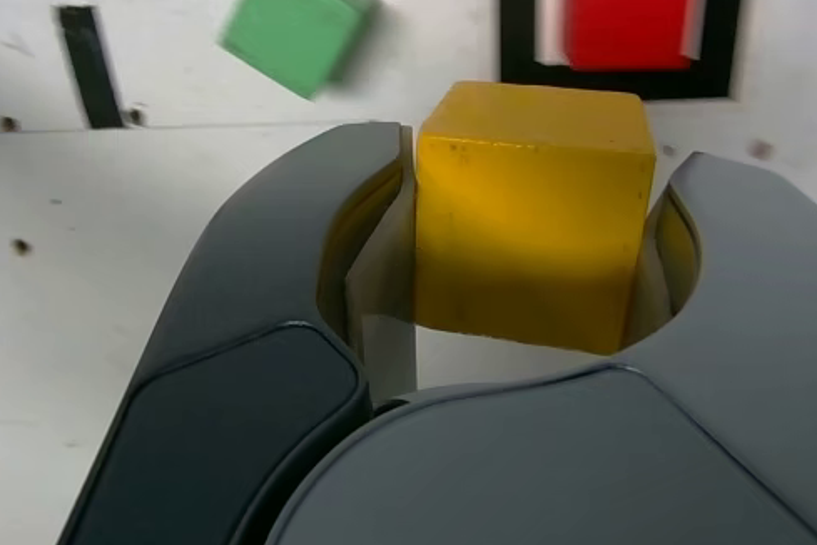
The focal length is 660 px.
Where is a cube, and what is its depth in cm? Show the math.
Location: (533, 213)
Edges: (416, 199), (644, 227)
Span in pixels = √((644 − 416)² + (227 − 199)²) = 230 px
Actual span ≈ 3.5 cm
Distance = focal length × actual span / span in pixels = 660 × 3.5 / 230 = 10.0 cm
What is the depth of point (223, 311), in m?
0.079
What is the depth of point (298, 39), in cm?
23.4
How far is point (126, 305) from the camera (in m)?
0.339
